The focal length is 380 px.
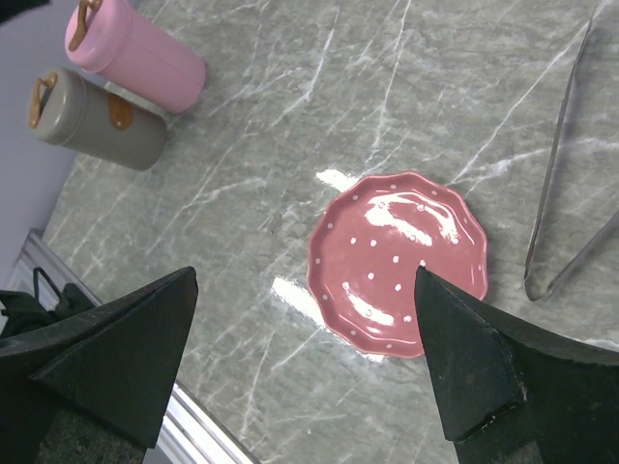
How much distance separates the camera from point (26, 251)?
0.785 m

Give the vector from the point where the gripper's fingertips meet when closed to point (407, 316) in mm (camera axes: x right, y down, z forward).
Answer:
(100, 72, 248)

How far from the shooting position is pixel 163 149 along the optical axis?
2.076ft

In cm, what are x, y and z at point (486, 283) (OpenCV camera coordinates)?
(15.9, 5.0, 35.5)

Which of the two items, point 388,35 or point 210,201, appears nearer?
point 388,35

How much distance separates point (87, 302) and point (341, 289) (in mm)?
487

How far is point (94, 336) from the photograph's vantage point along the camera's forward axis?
0.084m

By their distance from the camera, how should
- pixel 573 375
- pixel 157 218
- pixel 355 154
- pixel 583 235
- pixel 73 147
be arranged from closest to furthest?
pixel 573 375 < pixel 583 235 < pixel 355 154 < pixel 73 147 < pixel 157 218

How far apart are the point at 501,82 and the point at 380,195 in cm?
17.2

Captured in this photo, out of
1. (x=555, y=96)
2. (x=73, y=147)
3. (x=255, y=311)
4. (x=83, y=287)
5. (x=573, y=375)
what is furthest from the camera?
(x=83, y=287)

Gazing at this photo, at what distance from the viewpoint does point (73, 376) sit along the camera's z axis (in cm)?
7.6

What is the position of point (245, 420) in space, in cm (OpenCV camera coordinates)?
(-9.1, 24.4, 48.2)

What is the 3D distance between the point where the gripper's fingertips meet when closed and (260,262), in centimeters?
36.5

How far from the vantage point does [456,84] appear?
42.0 cm

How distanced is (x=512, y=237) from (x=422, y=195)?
0.320ft

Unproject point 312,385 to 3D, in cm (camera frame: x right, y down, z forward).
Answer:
(-0.5, 18.3, 44.6)

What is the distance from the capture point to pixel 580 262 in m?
0.342

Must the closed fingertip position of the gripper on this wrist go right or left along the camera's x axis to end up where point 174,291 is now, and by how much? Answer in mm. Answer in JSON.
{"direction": "left", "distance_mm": 43}

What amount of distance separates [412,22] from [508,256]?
29.8cm

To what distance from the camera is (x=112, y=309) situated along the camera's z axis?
99 millimetres

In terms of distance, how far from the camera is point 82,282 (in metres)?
0.686

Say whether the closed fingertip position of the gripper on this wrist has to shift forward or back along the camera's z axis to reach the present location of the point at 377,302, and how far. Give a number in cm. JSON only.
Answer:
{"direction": "forward", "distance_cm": 26.5}

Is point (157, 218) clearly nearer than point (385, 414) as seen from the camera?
No

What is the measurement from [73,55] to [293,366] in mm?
497

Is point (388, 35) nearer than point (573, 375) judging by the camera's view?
No

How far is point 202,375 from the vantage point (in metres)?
0.525

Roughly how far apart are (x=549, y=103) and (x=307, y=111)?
281 mm
